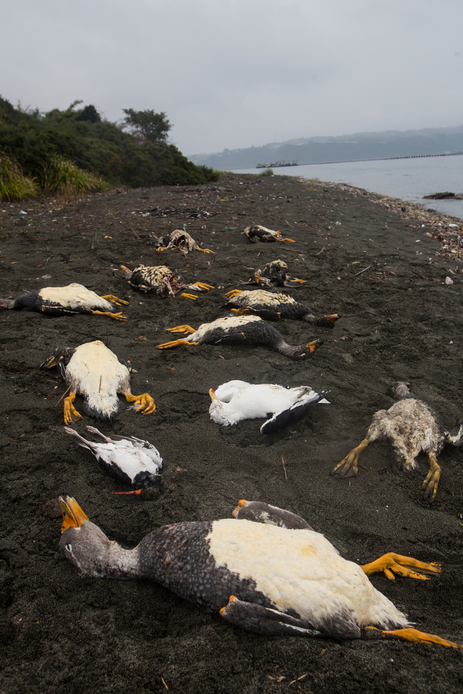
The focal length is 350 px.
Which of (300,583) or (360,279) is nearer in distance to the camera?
(300,583)

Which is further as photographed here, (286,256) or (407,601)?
(286,256)

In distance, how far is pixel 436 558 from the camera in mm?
1820

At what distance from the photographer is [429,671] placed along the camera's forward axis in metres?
1.27

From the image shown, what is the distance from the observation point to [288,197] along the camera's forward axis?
12673 millimetres

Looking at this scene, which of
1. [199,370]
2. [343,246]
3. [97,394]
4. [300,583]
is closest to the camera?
[300,583]

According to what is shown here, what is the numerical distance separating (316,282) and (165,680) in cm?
525

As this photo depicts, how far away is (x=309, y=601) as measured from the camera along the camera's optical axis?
1.48 meters

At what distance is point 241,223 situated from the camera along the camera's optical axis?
8630 mm

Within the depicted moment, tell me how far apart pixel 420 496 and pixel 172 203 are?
10.2 meters

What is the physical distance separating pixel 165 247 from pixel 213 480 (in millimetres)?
5319

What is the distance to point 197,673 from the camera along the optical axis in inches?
51.3

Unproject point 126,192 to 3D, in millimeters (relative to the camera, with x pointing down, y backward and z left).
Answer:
(-5800, -13195, 3953)

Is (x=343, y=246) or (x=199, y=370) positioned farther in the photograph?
(x=343, y=246)

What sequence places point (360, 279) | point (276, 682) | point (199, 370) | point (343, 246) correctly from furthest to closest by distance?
point (343, 246) > point (360, 279) > point (199, 370) > point (276, 682)

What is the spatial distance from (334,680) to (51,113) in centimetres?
2570

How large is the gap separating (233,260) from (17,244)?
13.5 feet

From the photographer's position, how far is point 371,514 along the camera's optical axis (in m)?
2.08

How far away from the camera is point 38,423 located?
2.63 meters

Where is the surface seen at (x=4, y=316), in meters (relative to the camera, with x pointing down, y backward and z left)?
(-0.36, -4.17, 2.74)

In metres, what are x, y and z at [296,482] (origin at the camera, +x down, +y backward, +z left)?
(0.91, -2.28, -0.44)

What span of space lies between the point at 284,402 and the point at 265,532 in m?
1.24

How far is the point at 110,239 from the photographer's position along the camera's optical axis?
6976 millimetres
